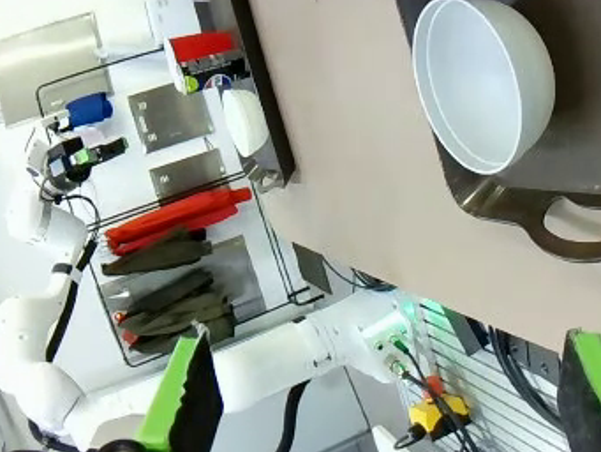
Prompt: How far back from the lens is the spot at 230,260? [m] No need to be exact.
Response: The estimated depth of the spot at 230,260 from the camera is 4.61 m.

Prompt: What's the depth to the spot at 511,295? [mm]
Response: Along the camera's viewing axis, the spot at 511,295 is 517 mm out.

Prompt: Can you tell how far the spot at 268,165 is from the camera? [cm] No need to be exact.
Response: The spot at 268,165 is at a depth of 109 cm.

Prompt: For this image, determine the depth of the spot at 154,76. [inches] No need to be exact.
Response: The spot at 154,76 has a depth from the camera of 168 in.

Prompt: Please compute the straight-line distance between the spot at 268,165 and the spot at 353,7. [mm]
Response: Between the spot at 268,165 and the spot at 353,7, the distance is 513 mm.

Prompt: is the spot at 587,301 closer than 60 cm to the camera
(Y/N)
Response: Y

